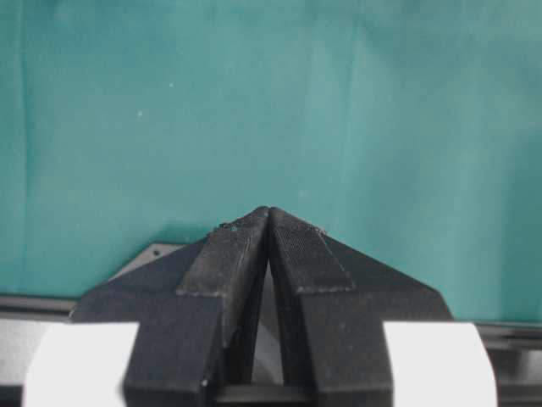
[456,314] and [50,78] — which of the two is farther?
[456,314]

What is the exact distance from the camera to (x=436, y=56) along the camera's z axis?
0.428 m

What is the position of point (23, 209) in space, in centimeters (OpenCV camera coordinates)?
(-19.0, 0.8, 42.9)

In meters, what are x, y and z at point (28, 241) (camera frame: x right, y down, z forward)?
(-0.189, 0.033, 0.435)

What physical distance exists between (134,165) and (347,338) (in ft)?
1.246

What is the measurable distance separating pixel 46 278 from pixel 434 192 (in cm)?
32.9

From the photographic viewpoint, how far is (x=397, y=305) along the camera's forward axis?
0.245 ft

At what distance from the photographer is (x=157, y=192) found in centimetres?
43.4

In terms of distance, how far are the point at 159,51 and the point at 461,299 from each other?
1.075ft

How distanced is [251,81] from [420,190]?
6.51 inches

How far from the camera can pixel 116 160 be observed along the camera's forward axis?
1.400 feet

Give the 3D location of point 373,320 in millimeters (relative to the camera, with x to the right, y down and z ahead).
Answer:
(15, 16, 72)

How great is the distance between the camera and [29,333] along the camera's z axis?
1.480 feet

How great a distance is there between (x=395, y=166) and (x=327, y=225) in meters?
0.074

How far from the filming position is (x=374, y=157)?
0.440m

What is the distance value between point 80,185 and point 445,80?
30.5 cm

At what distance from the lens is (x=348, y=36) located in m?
0.420

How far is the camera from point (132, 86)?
0.417 metres

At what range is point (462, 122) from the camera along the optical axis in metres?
0.439
